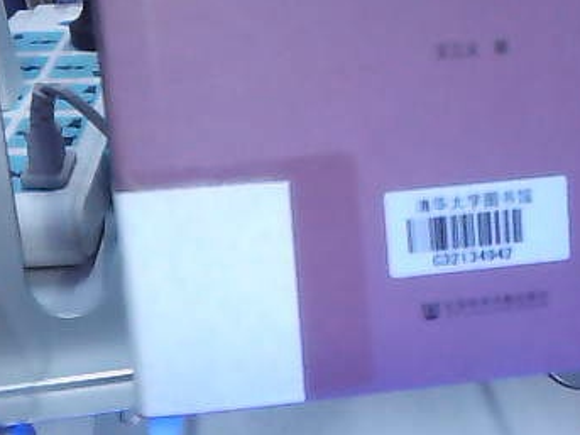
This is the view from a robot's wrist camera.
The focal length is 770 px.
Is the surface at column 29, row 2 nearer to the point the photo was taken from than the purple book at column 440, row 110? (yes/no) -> No
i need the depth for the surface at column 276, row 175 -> 154 millimetres
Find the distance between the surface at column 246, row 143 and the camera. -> 153 millimetres
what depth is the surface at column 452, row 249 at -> 158 millimetres
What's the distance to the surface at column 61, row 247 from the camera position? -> 340 millimetres
